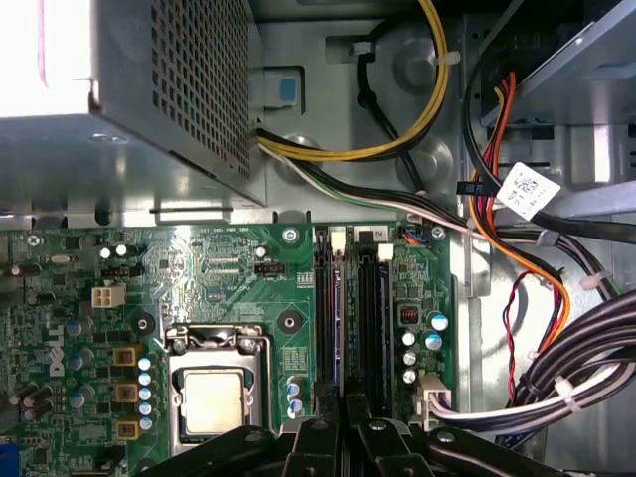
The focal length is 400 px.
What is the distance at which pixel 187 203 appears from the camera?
0.18 m

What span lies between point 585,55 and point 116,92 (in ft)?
0.44

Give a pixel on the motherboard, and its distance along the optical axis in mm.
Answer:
[220, 269], 198 mm

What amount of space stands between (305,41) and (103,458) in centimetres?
23.8

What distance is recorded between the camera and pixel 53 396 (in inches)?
7.88

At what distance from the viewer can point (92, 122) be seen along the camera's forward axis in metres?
0.06

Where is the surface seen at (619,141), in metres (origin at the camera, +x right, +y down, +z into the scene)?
(0.153, -0.051, 0.196)

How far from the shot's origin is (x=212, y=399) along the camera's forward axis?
0.19 meters

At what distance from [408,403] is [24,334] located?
19.7 cm

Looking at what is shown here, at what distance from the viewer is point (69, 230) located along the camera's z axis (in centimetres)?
20.1

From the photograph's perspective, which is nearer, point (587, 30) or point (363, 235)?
point (587, 30)

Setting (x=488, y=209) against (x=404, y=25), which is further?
(x=404, y=25)

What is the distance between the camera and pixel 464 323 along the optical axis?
7.95 inches

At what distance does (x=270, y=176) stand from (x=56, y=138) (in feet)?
0.46

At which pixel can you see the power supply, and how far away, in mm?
(150,89), 74 mm

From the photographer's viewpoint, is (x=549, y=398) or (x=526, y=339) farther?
(x=526, y=339)

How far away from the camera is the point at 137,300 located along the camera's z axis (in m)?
0.20

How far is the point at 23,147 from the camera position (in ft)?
0.24

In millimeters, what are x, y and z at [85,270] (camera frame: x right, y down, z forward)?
(-118, 14, 200)
